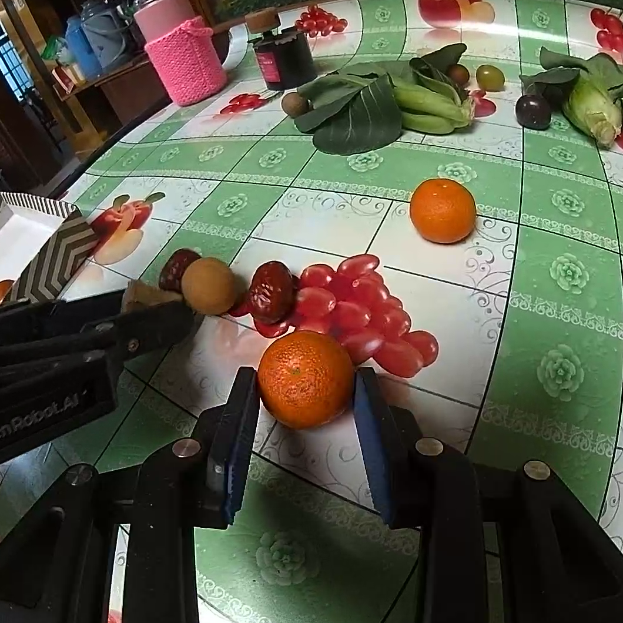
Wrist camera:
Question: If a photographer sorted just the pink knitted jar and the tan round fruit seen at (209, 284) into near and far layers, would the pink knitted jar go in the background or the foreground?
A) the background
B) the foreground
Answer: A) the background

Question: With a single light equally far from each, which of the tan round fruit seen at (209, 284) or the pink knitted jar would shade a bigger patch of the surface behind it?
A) the tan round fruit
B) the pink knitted jar
Answer: B) the pink knitted jar

Question: If the rule is 'grab the pink knitted jar unless it is closer to the camera than the tan round fruit seen at (209, 284)', should the pink knitted jar be grabbed?
A) no
B) yes
Answer: B) yes

Question: Centered and lined up on top of the pink knitted jar, would the tan round fruit seen at (209, 284) extend past both ends of it?
A) yes
B) no
Answer: B) no

Question: Which way should the pink knitted jar be pushed to move it toward the nearest side edge of the photo, right or left?
A) right
B) left
Answer: B) left

Question: Does a band rising from the image's bottom edge touch the tan round fruit seen at (209, 284) before it touches the pink knitted jar?
A) yes
B) no
Answer: A) yes

